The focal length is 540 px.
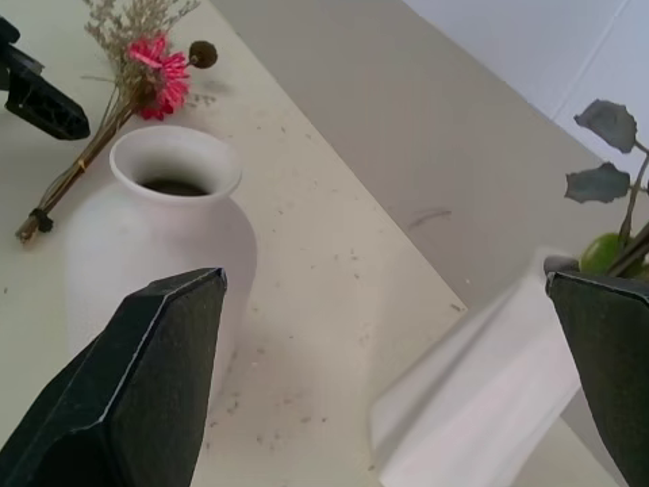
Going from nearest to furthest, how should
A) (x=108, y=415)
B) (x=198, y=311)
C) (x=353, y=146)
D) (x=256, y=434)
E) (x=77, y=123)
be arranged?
(x=108, y=415)
(x=198, y=311)
(x=256, y=434)
(x=77, y=123)
(x=353, y=146)

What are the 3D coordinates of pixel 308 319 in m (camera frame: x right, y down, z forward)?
(-0.010, 0.050, 0.353)

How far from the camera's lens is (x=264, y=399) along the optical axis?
0.299 metres

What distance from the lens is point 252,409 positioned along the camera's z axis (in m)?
0.293

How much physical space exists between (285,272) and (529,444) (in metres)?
0.200

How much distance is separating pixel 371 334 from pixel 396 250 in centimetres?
9.7

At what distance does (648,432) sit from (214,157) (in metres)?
0.179

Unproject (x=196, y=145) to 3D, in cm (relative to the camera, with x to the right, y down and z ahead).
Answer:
(-5.1, -3.9, 21.5)

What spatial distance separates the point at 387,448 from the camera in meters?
0.268

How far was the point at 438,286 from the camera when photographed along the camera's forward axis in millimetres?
418

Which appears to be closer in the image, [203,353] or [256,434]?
[203,353]

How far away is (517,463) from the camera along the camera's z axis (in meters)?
0.238

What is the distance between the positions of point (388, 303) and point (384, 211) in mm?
109

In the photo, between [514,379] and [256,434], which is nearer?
[514,379]

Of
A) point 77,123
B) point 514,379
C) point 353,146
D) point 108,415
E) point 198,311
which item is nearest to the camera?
point 108,415

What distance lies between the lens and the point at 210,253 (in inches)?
8.02

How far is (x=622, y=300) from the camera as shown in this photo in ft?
0.254

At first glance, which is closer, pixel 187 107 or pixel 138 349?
pixel 138 349

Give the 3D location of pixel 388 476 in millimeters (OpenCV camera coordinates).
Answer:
(32, 116, 266)

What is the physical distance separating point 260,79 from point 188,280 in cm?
52.3

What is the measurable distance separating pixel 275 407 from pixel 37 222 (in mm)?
185

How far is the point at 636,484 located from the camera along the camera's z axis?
76mm

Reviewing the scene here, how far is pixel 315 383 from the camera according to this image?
1.046ft
